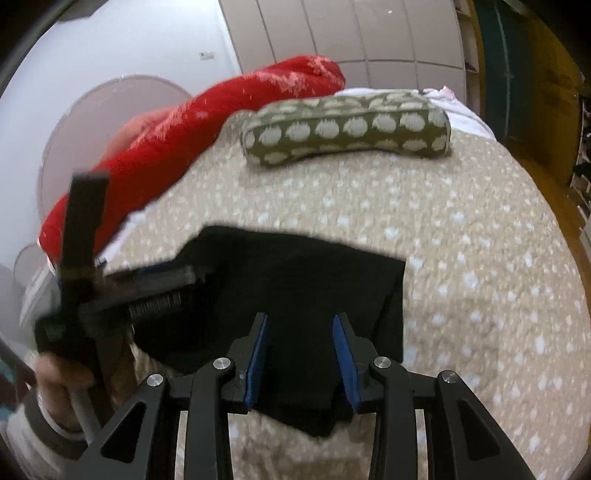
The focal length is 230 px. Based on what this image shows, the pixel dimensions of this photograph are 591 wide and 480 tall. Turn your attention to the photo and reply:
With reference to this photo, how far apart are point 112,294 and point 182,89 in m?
1.97

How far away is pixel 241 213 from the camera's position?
33.4 cm

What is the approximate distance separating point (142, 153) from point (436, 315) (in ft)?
2.14

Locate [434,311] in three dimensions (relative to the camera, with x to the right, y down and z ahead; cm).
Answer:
(11.5, 4.1, 16.3)

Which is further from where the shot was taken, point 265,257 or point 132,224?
point 132,224

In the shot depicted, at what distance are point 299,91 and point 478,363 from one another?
0.99 metres

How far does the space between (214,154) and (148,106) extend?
1235 millimetres

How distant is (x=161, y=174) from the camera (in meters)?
0.48

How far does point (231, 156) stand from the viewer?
0.56 meters

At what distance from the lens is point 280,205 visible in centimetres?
32.2

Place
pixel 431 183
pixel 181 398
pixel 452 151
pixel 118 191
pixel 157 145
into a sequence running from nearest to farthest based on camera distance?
pixel 181 398 < pixel 431 183 < pixel 452 151 < pixel 118 191 < pixel 157 145

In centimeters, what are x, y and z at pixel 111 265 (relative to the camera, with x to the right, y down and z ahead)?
(-37.4, 0.6, 34.8)

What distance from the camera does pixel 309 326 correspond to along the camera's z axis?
154mm

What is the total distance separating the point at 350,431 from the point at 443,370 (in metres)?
0.08

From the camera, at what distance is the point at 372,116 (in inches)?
12.39

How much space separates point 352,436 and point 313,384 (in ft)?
0.17

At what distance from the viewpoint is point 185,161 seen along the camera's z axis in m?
0.52

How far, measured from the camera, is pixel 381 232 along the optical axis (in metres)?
0.24

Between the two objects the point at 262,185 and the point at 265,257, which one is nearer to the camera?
the point at 265,257

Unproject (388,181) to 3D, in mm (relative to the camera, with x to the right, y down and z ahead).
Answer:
(137, -120, 306)

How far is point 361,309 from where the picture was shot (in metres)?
0.15

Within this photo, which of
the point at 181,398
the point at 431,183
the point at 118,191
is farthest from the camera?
the point at 118,191

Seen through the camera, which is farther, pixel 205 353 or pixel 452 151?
pixel 452 151
